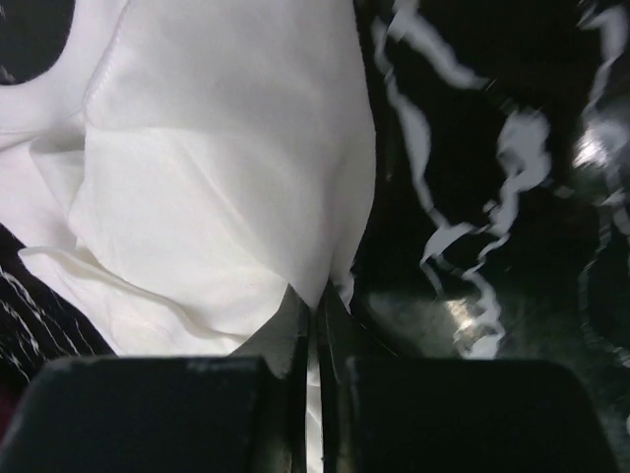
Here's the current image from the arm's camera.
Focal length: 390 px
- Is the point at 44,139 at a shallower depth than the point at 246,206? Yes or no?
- no
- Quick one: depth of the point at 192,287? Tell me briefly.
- Its depth is about 0.165m.
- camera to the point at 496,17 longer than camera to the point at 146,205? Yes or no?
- no
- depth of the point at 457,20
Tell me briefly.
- I'd estimate 0.093m.
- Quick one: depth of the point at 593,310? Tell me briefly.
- Roughly 0.110m from the viewpoint.
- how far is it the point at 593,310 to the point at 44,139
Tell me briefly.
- Around 0.233m.
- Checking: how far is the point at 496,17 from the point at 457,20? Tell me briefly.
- Somewhere around 0.009m.
